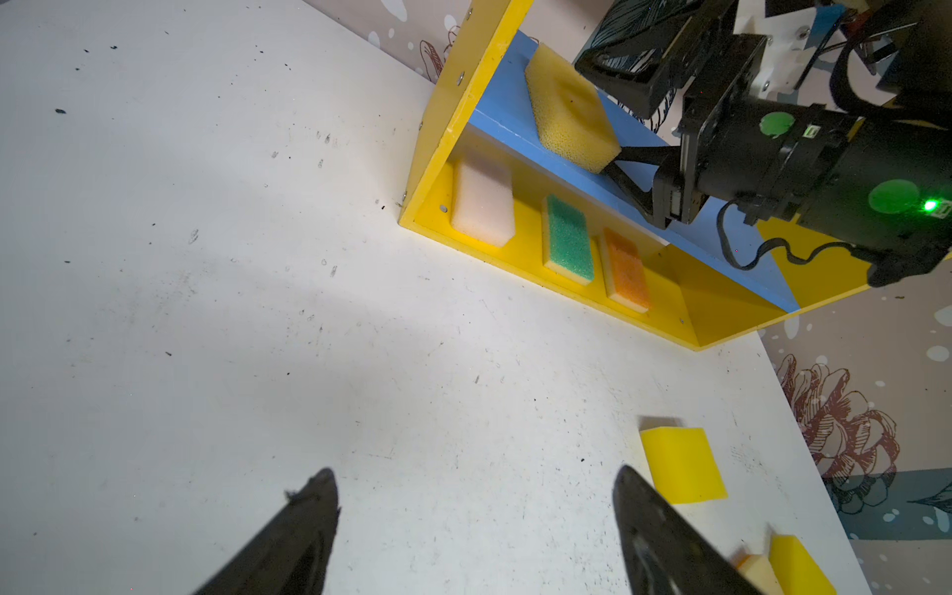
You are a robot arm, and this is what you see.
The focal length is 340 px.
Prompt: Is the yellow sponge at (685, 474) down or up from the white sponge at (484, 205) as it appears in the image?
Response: Down.

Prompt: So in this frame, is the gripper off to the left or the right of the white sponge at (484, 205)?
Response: Left.

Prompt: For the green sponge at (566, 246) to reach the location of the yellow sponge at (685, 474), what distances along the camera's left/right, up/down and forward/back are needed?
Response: Right by 4.1 inches, down by 9.3 inches, back by 3.1 inches.

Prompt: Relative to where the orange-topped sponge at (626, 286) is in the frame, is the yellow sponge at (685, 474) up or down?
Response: Down.

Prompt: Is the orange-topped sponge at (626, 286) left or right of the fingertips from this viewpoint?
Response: Right.

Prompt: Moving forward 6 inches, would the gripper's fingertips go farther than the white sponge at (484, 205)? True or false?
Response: False.

